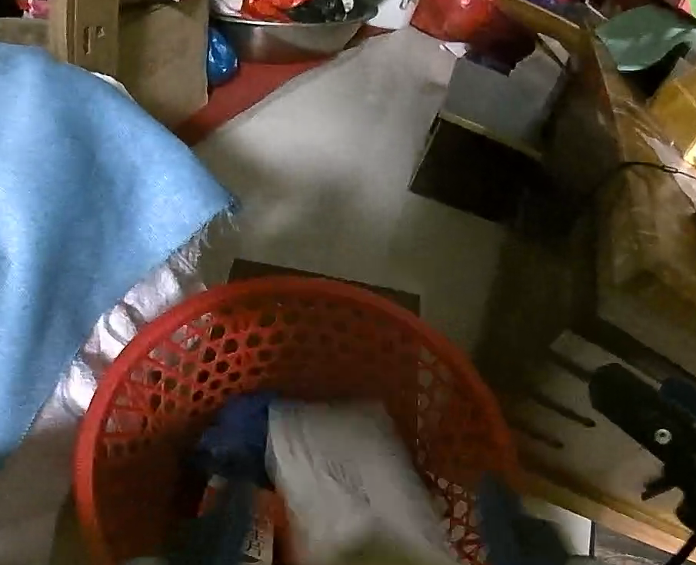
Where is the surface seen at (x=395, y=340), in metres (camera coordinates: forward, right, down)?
(0.305, 0.031, 0.037)

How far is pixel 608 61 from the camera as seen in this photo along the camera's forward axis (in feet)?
1.77

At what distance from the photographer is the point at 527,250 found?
62.6cm

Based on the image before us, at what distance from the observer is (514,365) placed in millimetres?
442

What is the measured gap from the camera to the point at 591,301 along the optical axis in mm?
314

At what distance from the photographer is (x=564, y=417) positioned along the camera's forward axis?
1.314 feet

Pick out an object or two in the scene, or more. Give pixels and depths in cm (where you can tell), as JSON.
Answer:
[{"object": "white printed box", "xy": [356, 492], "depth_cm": 25.0}, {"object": "red mesh basket", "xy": [179, 369]}]

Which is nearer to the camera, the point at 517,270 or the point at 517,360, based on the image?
the point at 517,360

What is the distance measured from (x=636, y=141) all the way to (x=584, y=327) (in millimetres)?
181

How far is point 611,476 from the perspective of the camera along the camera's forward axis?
44.1 cm

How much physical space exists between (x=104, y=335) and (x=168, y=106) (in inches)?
30.23

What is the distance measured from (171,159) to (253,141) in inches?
29.37

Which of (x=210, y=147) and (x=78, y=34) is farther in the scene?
(x=210, y=147)

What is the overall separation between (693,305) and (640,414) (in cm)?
15.2

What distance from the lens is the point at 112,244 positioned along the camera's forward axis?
0.834ft

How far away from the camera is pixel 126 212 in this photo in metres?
0.26

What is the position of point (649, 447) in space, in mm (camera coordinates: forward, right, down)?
(126, 100, 51)

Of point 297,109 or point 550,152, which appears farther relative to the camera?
point 297,109
